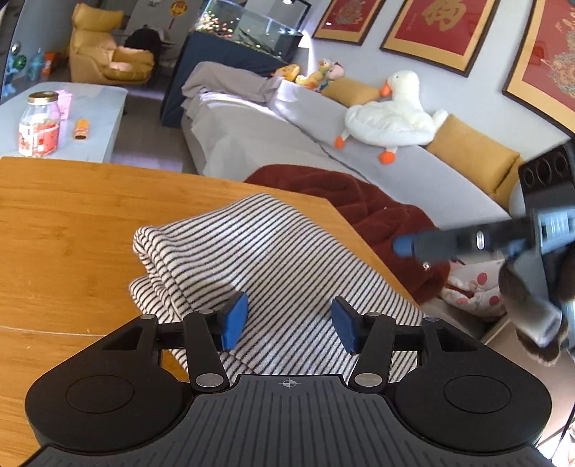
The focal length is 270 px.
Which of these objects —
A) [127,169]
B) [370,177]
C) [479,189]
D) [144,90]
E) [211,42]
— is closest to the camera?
[127,169]

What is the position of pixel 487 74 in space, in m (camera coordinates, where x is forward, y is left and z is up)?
(0.876, -0.991, 0.818)

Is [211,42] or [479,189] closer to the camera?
[479,189]

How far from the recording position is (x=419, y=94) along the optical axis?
121.5 cm

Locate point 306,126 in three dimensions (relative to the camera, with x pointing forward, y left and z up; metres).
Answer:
(1.572, -0.109, 0.693)

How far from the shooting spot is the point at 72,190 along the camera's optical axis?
0.231 meters

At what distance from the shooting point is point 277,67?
6.805ft

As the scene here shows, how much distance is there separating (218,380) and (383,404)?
1.60 inches

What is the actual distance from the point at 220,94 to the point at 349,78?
877mm

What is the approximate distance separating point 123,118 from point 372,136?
197.0cm

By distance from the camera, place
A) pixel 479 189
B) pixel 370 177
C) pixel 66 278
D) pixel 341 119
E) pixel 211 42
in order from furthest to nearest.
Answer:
pixel 211 42, pixel 341 119, pixel 370 177, pixel 479 189, pixel 66 278

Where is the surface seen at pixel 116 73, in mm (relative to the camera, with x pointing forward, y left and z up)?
(1410, 1275, 1225)

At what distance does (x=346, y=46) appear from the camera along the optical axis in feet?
5.373

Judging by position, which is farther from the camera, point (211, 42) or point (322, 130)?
point (211, 42)

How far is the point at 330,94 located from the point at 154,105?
78.35 inches

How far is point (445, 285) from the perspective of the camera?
0.534m

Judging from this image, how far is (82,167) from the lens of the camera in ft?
0.887

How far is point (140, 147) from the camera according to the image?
1.507 metres

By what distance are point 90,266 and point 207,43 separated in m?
2.238

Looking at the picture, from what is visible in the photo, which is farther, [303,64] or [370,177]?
[303,64]

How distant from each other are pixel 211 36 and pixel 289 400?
2384 mm

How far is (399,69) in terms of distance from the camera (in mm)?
1304

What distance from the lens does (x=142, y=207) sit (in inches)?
10.58
